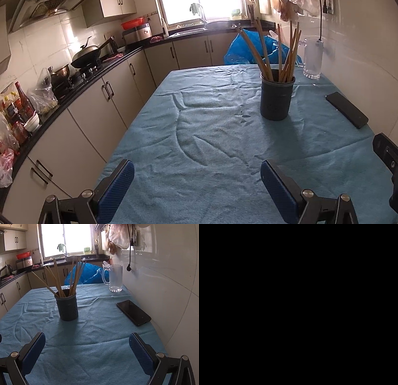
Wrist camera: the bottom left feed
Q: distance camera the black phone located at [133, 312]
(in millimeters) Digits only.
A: 394
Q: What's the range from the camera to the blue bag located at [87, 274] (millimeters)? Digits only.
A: 931
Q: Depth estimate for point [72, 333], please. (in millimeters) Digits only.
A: 315
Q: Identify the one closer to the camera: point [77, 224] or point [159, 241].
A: point [159, 241]
